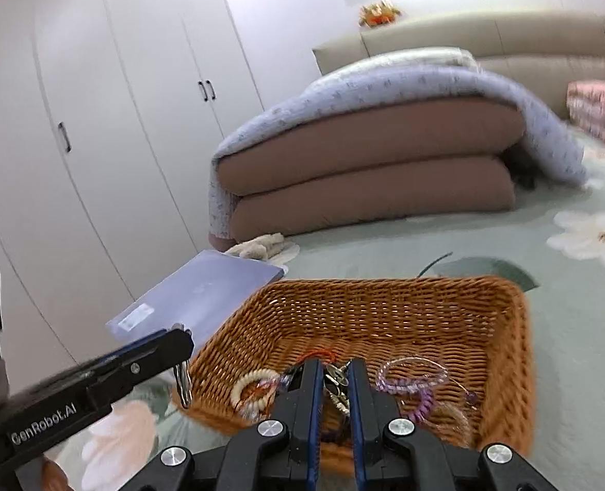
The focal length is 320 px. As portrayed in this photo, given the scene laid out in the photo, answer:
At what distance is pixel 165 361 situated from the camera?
0.468 feet

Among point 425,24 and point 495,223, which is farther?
point 425,24

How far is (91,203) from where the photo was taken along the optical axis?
0.992 meters

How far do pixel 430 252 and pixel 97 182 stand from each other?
1.165 metres

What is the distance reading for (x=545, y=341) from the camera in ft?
0.718

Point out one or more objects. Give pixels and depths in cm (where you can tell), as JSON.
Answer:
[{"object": "cream bead bracelet", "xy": [247, 386]}, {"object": "brown wicker basket", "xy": [389, 286], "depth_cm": 28.8}, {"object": "purple bead bracelet", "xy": [410, 373]}, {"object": "purple coil", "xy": [423, 407], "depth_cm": 18.7}, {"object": "purple book-like box", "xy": [203, 288], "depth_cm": 48.6}]

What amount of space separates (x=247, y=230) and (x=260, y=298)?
371 millimetres

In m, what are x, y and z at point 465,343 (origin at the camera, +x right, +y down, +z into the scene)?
(0.146, 0.086, 0.249)

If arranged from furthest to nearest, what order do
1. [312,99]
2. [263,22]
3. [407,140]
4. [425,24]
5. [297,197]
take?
[263,22] → [425,24] → [297,197] → [312,99] → [407,140]

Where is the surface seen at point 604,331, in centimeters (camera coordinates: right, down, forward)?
(28.7, 7.1, 19.0)

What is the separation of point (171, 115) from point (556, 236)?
4.999 ft

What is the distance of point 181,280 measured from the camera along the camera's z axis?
20.19 inches

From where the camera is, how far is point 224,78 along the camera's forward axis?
1.650 m

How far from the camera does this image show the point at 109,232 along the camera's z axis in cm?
105.1

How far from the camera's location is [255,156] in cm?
63.1

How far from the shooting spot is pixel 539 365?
20.2 cm

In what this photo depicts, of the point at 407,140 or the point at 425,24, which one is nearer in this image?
the point at 407,140

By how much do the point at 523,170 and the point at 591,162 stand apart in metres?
0.284
